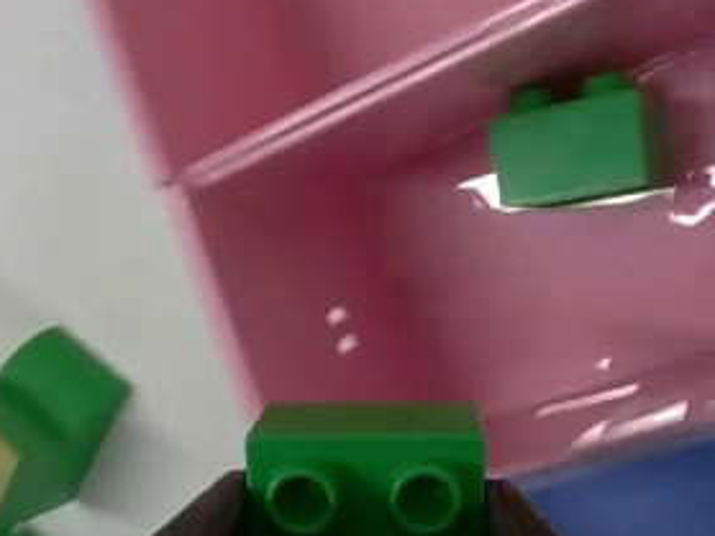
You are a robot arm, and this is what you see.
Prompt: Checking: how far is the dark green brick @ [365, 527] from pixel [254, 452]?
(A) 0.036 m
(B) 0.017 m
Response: (B)

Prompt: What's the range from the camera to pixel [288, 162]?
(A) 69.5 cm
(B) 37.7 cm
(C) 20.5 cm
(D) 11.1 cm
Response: (C)

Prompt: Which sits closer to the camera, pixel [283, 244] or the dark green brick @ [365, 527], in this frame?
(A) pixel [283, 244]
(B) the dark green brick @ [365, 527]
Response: (B)

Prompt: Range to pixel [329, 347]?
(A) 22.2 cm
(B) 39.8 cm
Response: (A)

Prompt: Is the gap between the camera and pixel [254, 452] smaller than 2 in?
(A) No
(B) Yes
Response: (A)

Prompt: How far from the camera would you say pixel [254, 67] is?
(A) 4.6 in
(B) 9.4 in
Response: (B)

